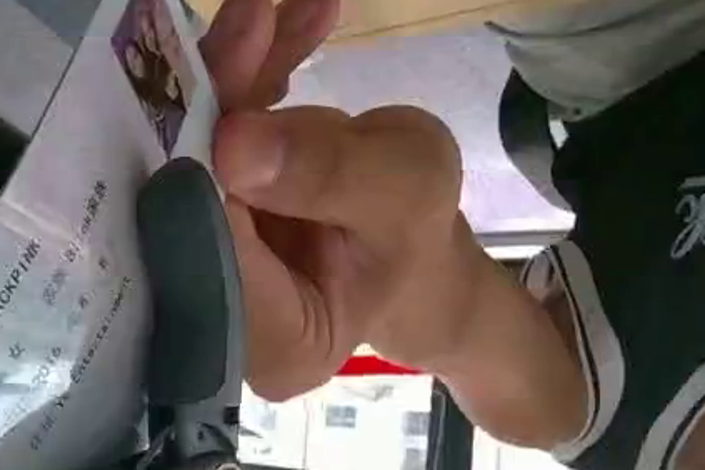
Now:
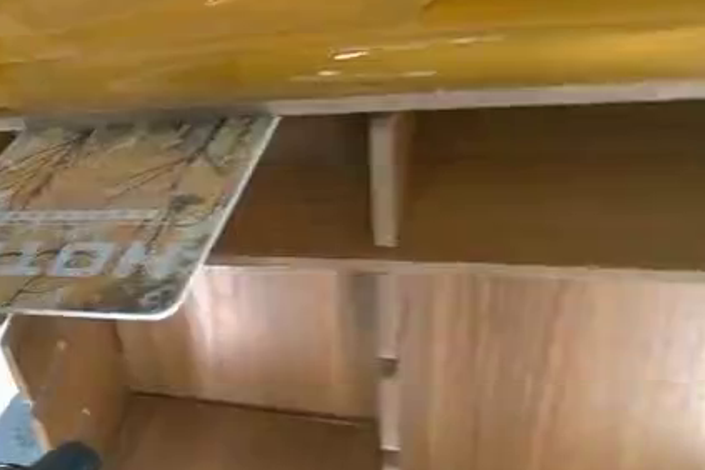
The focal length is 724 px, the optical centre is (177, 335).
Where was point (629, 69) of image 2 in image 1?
out of view
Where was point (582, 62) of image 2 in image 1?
out of view
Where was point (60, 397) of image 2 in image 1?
out of view
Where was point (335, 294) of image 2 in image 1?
out of view
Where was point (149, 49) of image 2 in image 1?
out of view
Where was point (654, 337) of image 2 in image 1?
out of view
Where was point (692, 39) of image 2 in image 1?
out of view
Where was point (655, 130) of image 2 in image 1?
out of view
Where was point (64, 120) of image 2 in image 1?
out of view
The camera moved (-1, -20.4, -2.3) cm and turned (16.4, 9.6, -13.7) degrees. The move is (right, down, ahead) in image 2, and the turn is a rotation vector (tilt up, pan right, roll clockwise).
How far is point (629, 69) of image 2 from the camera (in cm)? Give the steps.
In image 1: out of view, so can't triangulate
Estimated depth ≈ 10.1 cm
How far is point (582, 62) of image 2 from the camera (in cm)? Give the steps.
In image 1: out of view, so can't triangulate
Estimated depth ≈ 10.4 cm
